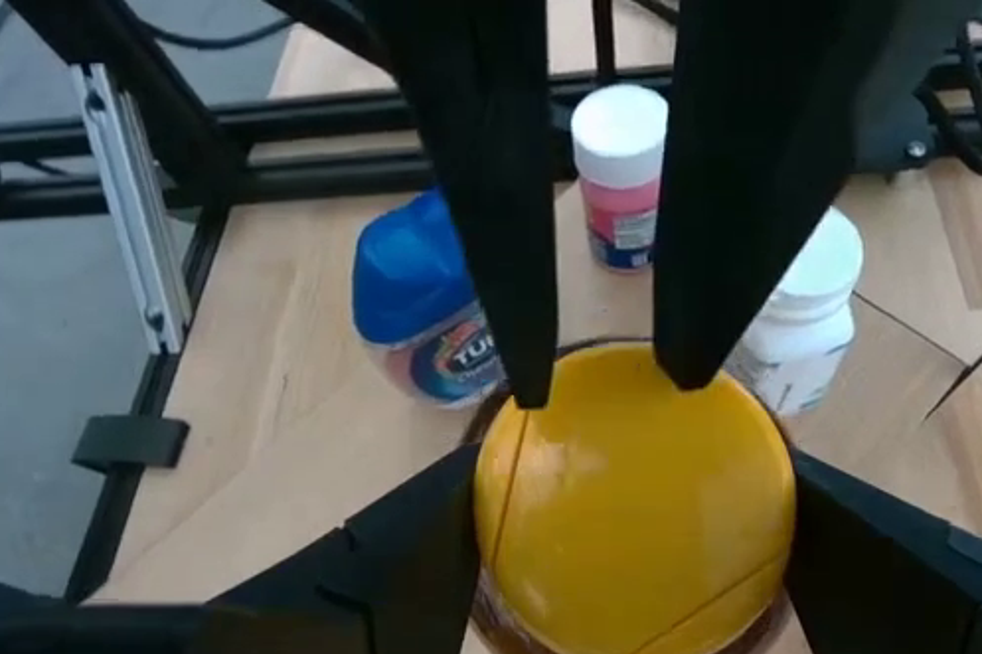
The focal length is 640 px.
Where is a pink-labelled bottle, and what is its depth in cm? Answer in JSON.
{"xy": [623, 111], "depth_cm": 25.1}
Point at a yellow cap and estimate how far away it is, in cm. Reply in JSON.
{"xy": [637, 500], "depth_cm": 8.8}
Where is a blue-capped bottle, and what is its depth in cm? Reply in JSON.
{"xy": [421, 325], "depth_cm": 21.8}
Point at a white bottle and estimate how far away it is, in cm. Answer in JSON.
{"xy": [785, 358], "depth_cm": 21.2}
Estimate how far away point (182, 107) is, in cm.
35.8
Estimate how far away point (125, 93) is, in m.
0.337
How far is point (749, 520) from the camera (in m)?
0.088
